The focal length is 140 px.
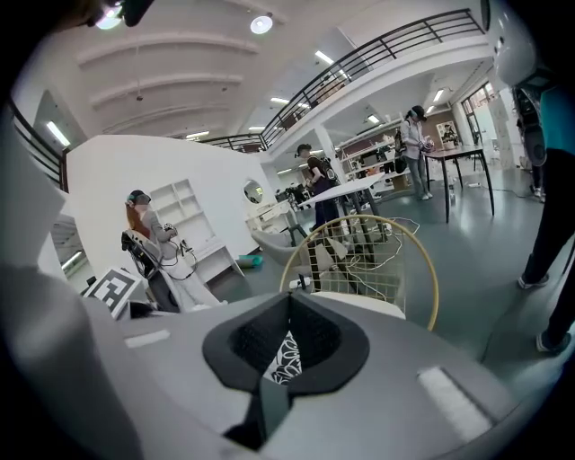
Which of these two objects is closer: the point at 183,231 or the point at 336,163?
the point at 183,231

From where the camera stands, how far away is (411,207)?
5.481 ft

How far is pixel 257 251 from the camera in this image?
107.48 inches

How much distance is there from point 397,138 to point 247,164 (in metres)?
2.847

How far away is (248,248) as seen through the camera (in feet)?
8.510

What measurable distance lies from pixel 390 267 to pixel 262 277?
147.9cm

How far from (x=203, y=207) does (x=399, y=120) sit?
169.94 inches

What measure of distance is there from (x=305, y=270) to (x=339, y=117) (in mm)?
4170

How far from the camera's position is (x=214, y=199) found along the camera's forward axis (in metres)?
2.192

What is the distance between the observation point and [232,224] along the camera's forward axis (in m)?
2.394

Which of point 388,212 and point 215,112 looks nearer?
point 388,212

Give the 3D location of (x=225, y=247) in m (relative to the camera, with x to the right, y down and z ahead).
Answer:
(-1.005, 0.308, 1.957)

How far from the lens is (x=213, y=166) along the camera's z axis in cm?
225.4

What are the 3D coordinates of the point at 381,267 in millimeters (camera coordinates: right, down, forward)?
(787, 345, 1021)

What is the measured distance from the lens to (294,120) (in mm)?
3922

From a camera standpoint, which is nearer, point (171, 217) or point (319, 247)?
point (319, 247)

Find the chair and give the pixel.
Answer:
(377,261)

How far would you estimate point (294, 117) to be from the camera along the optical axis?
3.838m
